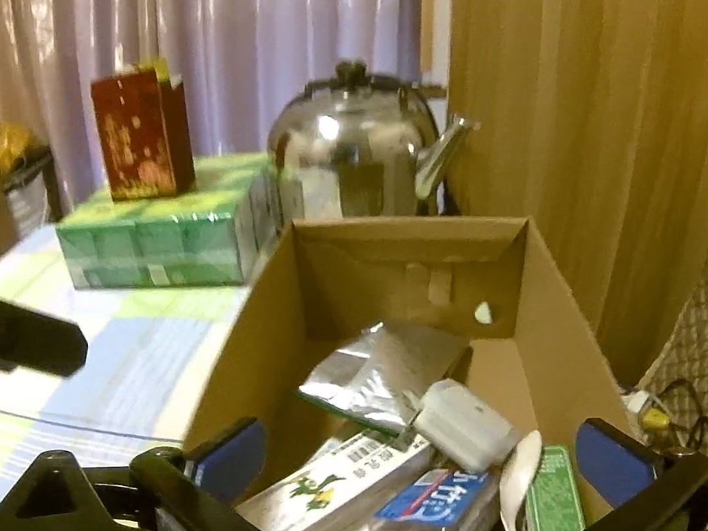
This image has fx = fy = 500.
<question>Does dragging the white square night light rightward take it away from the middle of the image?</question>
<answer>yes</answer>
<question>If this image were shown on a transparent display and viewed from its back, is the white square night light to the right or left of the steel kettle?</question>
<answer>left</answer>
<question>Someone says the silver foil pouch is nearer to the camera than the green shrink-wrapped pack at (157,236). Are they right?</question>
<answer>yes</answer>
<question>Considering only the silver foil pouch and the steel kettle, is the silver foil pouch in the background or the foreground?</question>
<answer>the foreground</answer>
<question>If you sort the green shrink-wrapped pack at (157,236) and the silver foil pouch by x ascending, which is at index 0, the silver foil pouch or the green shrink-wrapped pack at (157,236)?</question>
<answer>the green shrink-wrapped pack</answer>
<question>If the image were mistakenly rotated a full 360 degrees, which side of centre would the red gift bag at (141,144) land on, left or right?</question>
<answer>left</answer>
